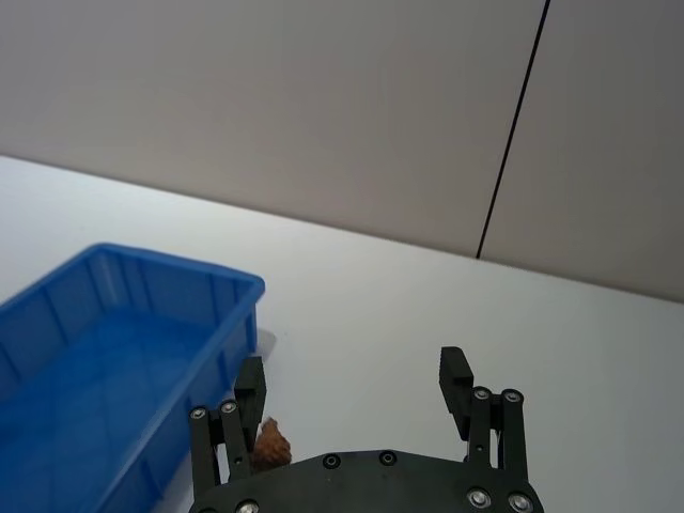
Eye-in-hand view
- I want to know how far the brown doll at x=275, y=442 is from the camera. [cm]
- 23.5 centimetres
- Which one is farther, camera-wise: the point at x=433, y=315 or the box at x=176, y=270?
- the point at x=433, y=315
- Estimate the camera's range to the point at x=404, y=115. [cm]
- 48.6 centimetres
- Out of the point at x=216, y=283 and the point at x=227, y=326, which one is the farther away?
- the point at x=216, y=283
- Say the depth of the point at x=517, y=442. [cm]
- 13.4 centimetres
